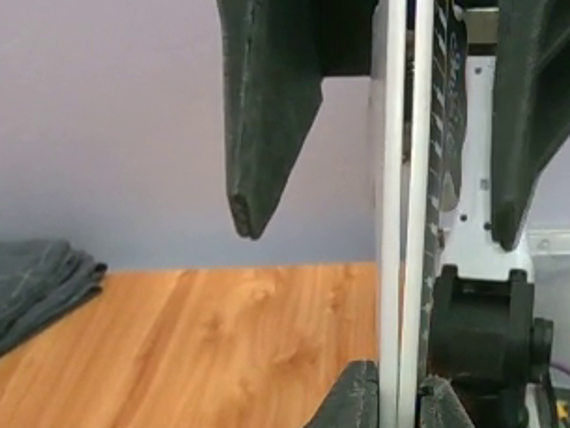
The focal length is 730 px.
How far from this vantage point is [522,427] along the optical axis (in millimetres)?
520

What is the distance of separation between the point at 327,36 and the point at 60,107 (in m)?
0.66

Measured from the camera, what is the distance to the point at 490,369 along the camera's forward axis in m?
0.46

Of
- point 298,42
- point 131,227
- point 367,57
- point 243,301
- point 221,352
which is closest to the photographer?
point 298,42

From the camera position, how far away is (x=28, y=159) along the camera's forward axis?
2.818 feet

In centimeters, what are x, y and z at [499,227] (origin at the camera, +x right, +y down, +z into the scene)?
(4.1, 0.2, 13.7)

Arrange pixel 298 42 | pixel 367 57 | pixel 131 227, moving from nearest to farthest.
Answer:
pixel 298 42 → pixel 367 57 → pixel 131 227

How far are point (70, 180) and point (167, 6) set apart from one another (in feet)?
0.77

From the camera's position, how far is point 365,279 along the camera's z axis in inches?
30.18

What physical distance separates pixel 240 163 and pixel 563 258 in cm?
66.6

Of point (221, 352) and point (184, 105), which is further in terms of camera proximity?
point (184, 105)

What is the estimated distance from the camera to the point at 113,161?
0.84 m

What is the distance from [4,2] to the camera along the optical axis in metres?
0.78

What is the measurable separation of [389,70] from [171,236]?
76.0cm

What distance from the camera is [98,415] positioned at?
64.4 cm

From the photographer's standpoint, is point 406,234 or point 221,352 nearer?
point 406,234

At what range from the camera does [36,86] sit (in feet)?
2.67

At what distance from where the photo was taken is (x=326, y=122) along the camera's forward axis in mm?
768

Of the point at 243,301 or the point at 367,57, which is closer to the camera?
the point at 367,57

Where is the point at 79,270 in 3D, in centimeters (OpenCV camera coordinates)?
(-21.8, 6.3, 82.8)

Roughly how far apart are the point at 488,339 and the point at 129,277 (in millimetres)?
480

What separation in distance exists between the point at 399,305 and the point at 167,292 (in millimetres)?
688

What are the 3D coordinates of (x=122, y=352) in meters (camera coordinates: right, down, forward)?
(-0.153, 0.133, 0.718)
